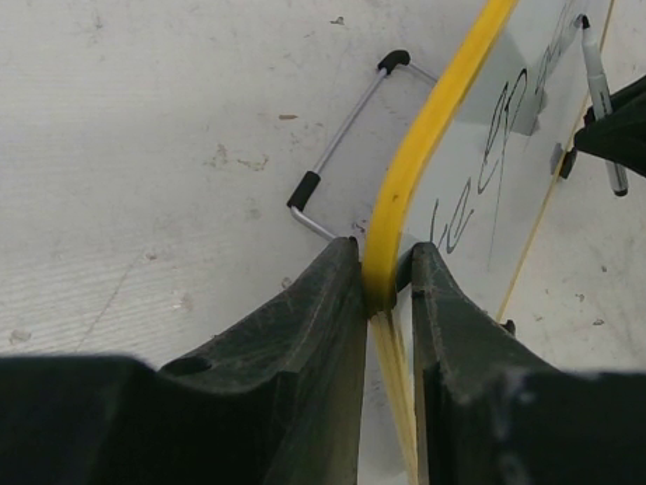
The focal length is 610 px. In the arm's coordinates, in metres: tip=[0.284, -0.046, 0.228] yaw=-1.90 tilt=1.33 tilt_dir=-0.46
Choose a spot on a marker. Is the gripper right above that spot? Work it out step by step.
Marker: at (596, 79)
Spot straight below the gripper: (384, 253)
Gap right in the image ~ 0.160 m
Gap up in the image ~ 0.142 m
Image right, in the arm's axes = (cos(yaw), sin(yaw)) = (cos(-1.90), sin(-1.90)) = (-0.323, -0.946)
Image up, in the arm's axes = (-sin(yaw), cos(yaw)) = (0.946, -0.323)
Move = gap right * image right + gap up * image up = 0.160 * (-0.323, -0.946) + 0.142 * (0.946, -0.323) = (0.083, -0.197) m
Goal = tip + move = (0.284, -0.046) + (0.083, -0.197) = (0.367, -0.243) m
Length of the move = sqrt(0.083**2 + (-0.197)**2) = 0.214 m
Lined up (within 0.02 m)? 0.214 >= 0.02, so no
